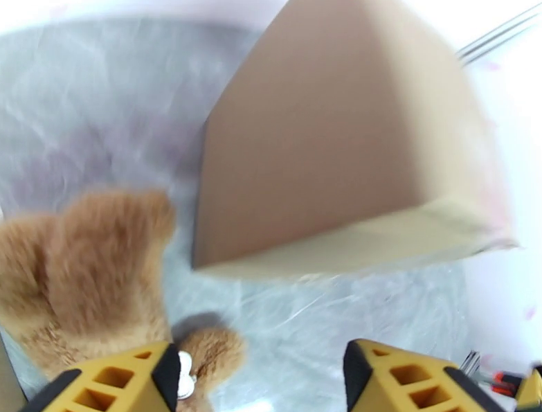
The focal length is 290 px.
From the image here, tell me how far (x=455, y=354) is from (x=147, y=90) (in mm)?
721

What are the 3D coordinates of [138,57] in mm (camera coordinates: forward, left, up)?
(283, 155, 177)

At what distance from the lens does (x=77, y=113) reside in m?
0.234

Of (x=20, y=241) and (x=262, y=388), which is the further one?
(x=262, y=388)

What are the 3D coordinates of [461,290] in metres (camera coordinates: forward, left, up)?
(0.514, -0.422, -0.183)

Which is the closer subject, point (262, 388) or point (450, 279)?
point (262, 388)

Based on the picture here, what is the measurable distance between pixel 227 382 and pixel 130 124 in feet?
0.900

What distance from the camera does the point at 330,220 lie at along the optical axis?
99mm

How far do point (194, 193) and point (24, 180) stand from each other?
0.582ft

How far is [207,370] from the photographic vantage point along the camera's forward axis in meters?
0.206

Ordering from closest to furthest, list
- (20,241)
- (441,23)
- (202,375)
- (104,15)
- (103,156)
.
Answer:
(20,241) < (202,375) < (103,156) < (104,15) < (441,23)

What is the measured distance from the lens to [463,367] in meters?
0.486

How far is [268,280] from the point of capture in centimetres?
29.5

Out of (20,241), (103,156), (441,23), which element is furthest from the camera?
(441,23)

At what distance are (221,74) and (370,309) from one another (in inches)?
14.20

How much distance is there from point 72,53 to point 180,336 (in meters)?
0.333

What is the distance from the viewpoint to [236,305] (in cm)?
27.1

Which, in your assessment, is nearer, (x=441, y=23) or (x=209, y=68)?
(x=209, y=68)

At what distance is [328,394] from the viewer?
0.291 m

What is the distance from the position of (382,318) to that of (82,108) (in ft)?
1.484

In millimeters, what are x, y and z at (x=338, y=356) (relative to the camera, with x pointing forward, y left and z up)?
(313, -84, -182)

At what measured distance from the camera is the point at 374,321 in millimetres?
355

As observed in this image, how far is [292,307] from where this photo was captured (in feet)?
0.987
